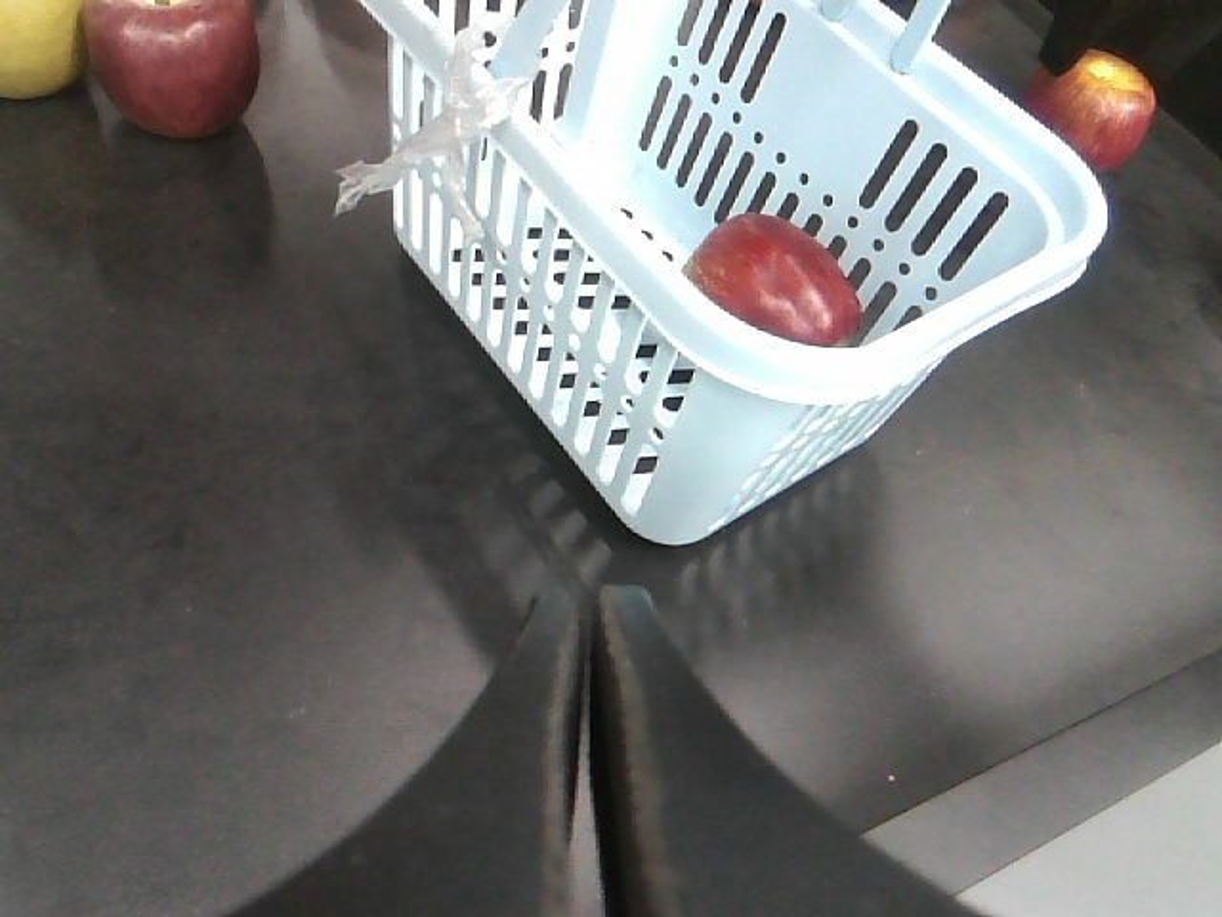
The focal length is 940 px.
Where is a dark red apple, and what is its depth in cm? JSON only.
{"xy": [757, 266], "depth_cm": 40.2}
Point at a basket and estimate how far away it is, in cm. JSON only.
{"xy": [676, 115], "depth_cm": 52.8}
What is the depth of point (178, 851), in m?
0.285
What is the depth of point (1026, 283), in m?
0.304
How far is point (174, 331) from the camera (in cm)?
40.4
